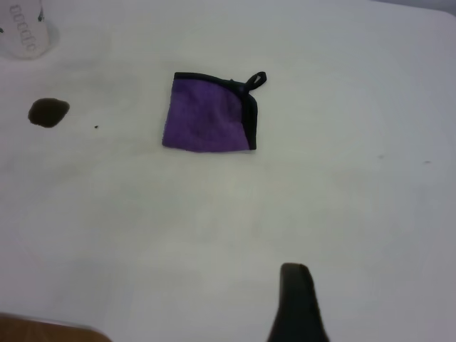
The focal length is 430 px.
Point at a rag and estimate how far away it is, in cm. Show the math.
Location: (211, 114)
Edges: (168, 112), (257, 112)
Size in the image = 257 - 168 = 89 px
Actual size: about 11.9 cm
Distance = focal length * actual size / size in the image = 430 * 11.9 / 89 = 57.5 cm
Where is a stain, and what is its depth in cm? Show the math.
Location: (48, 112)
Edges: (30, 107), (63, 116)
Size in the image = sqrt((63 - 30)^2 + (116 - 107)^2) = 34 px
Actual size: about 4.7 cm
Distance = focal length * actual size / size in the image = 430 * 4.7 / 34 = 59.4 cm
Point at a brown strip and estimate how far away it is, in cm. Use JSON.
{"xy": [43, 331], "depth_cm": 43.9}
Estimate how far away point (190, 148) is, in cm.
55.9
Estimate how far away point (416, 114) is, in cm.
60.7
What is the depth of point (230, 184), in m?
0.536
